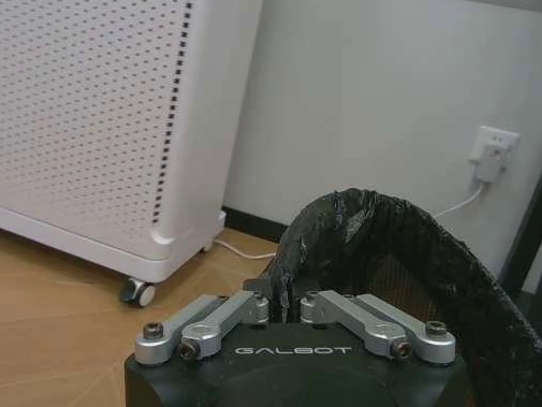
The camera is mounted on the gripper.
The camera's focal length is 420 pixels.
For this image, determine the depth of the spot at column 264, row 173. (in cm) 116.2 cm
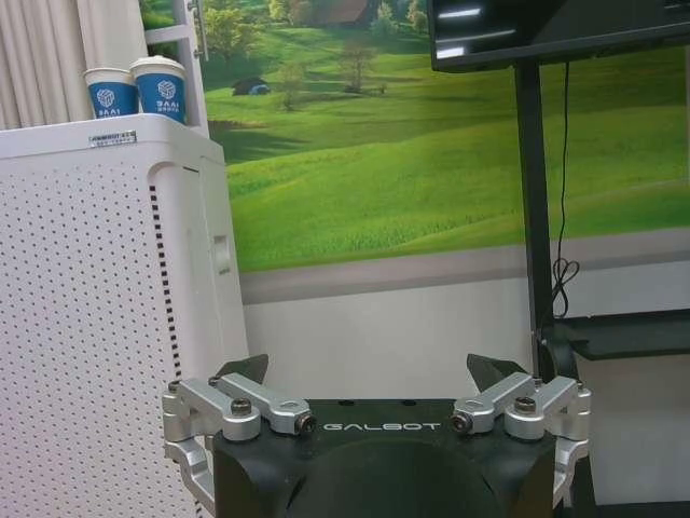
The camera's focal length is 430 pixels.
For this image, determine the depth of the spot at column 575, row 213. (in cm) 105.9 cm
